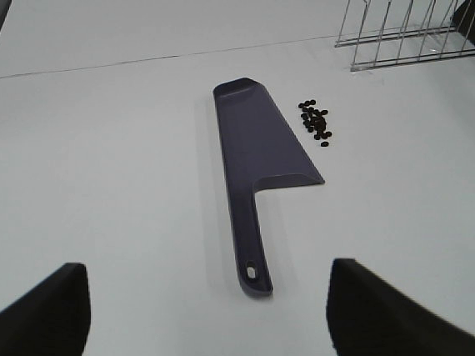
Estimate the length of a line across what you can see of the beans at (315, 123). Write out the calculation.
True span ~ 2.9 cm
Edge pixels: (304, 126), (326, 121)
Span in the image = sqrt((326 - 304)**2 + (126 - 121)**2) = 23 px
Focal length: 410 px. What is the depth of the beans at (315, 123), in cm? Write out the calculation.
Distance = focal length * true span / span in the image = 410 * 2.9 / 23 = 51.7 cm
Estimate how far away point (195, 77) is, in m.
0.598
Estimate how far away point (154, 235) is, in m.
0.426
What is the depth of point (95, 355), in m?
0.350
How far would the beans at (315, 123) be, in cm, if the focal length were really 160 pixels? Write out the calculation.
Distance = focal length * true span / span in the image = 160 * 2.9 / 23 = 20.2 cm
